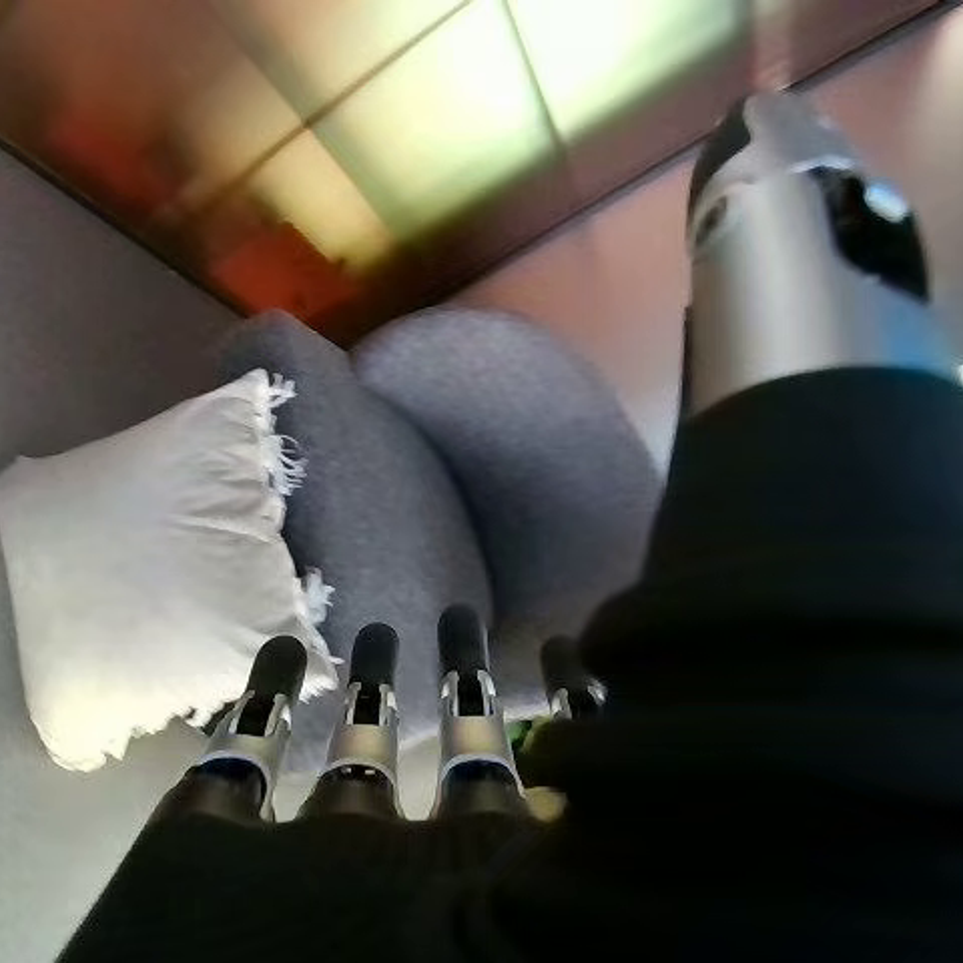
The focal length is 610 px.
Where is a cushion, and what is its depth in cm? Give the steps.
Pixel: (151, 572)
Edges: (139, 427), (186, 716)
Apparent size = √((186 - 139)² + (716 - 427)²) = 293 px
Actual size ≈ 34.7 cm
Distance from the camera = focal length × actual size / apparent size = 610 × 34.7 / 293 = 72.2 cm
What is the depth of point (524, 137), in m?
1.362
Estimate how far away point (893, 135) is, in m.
1.284
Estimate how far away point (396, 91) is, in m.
1.205
